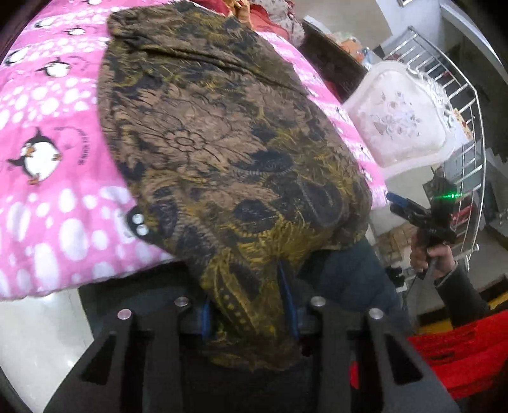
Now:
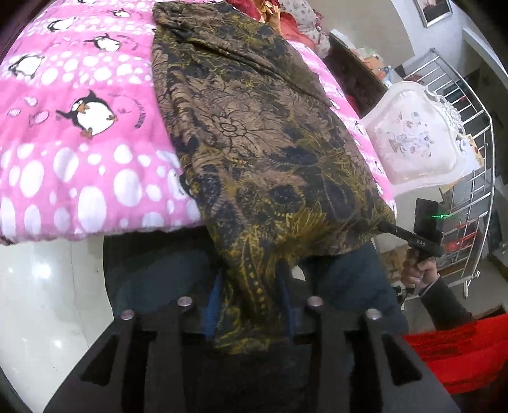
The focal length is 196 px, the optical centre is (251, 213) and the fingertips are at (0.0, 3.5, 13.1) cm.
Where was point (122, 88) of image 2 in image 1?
[67, 119]
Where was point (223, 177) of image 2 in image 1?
[179, 198]
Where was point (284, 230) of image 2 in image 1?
[259, 250]
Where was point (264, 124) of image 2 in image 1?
[228, 128]
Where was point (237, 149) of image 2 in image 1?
[195, 166]
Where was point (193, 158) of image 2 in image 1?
[140, 186]
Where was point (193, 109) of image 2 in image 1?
[138, 131]
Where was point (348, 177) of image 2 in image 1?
[331, 173]
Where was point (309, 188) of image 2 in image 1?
[282, 200]
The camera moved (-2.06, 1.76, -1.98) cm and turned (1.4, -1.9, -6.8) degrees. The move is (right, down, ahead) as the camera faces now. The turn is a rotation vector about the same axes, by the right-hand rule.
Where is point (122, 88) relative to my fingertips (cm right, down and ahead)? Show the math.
In image 1: (67, 119)
Lens distortion: too large to triangulate
Depth ≈ 11.1 cm
Right of the camera ≈ -10.7 cm
Down from the camera ≈ -10.3 cm
From the fingertips = (right, down, depth) - fingertips = (-10.7, -10.3, 11.1) - (0.0, 3.5, 13.1) = (-10.7, -13.8, -2.0) cm
Would the fingertips close on that exact spot? no
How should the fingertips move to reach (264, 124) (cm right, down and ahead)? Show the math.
In image 1: (228, 128)
Lens distortion: too large to triangulate
Depth ≈ 18.6 cm
Right of the camera ≈ 1.4 cm
Down from the camera ≈ -9.1 cm
From the fingertips = (right, down, depth) - fingertips = (1.4, -9.1, 18.6) - (0.0, 3.5, 13.1) = (1.4, -12.6, 5.5) cm
Would the fingertips close on that exact spot? no
